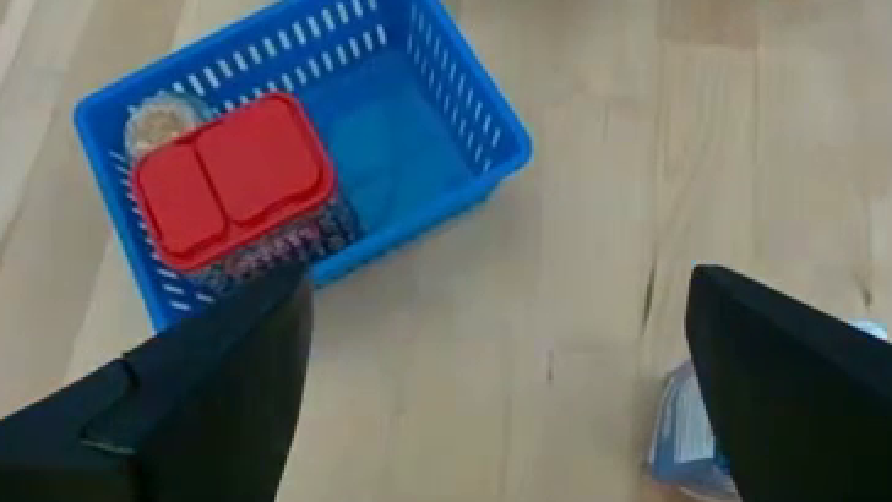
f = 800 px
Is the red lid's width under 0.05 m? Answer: no
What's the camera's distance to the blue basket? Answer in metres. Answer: Roughly 0.366 m from the viewpoint.
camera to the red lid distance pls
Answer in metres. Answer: Roughly 0.271 m from the viewpoint.
